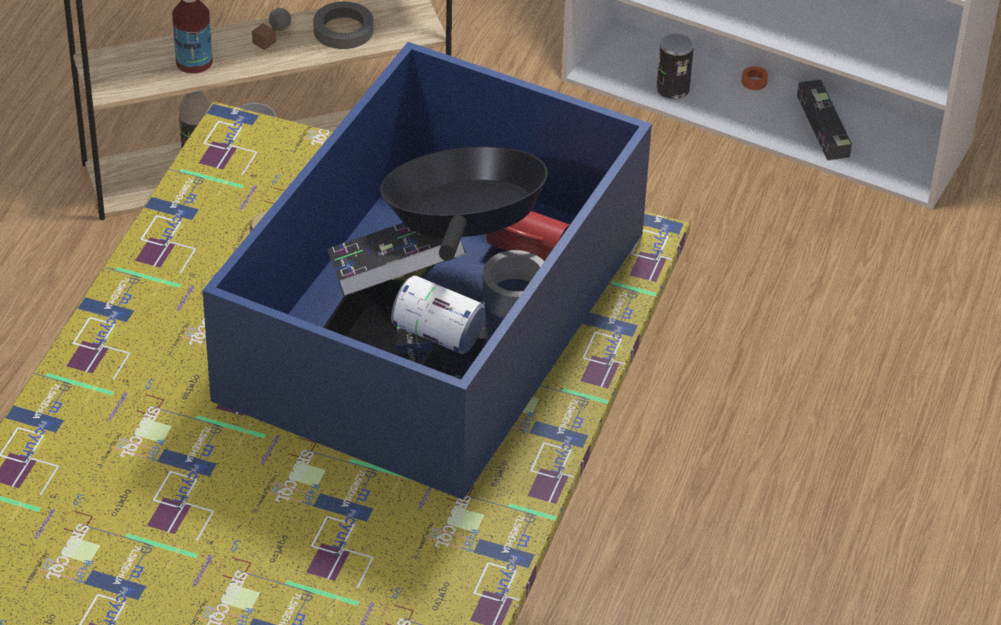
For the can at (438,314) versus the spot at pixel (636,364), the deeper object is the spot at pixel (636,364).
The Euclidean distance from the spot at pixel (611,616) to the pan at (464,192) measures 0.92 metres.
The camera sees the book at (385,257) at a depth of 3.85 metres.
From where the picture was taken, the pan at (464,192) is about 3.97 metres away.
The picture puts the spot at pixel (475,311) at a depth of 3.70 metres.
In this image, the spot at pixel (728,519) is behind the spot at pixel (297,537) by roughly 0.99 metres.
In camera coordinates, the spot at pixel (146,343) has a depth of 3.95 metres.
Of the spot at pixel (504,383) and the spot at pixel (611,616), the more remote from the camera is the spot at pixel (611,616).
